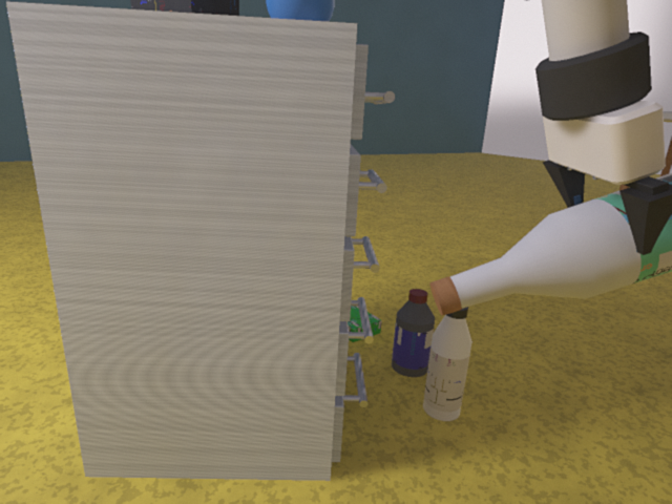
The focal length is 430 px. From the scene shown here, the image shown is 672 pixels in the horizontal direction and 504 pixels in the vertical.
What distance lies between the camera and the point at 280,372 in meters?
0.445

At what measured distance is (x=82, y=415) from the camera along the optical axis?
0.455m

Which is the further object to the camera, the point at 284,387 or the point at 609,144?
the point at 284,387

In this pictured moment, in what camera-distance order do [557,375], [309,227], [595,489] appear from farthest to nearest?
[557,375]
[595,489]
[309,227]

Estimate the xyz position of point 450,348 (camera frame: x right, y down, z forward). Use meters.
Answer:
(0.151, 0.126, 0.564)

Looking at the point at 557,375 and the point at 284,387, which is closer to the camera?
the point at 284,387

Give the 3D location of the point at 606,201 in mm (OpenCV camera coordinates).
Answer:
(217, -41, 345)

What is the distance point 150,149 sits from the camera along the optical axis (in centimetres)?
37.2

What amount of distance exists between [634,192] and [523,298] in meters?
0.791

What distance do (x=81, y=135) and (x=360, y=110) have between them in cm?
24.2

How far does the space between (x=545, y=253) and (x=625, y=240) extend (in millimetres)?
55

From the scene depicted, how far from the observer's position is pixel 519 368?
2.419ft

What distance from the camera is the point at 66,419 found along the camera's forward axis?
1.851 ft

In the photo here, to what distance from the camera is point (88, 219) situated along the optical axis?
39.0cm

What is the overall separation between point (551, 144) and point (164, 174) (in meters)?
0.334

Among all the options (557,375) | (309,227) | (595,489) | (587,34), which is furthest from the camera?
(557,375)

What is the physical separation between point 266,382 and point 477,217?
1.578 meters

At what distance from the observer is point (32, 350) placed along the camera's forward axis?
28.10 inches

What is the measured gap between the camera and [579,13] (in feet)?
0.902

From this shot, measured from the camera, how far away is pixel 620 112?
0.281 m

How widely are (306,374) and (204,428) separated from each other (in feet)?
0.426

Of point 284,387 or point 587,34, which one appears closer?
point 587,34

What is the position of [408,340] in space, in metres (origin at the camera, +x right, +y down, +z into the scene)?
(0.115, 0.140, 0.677)
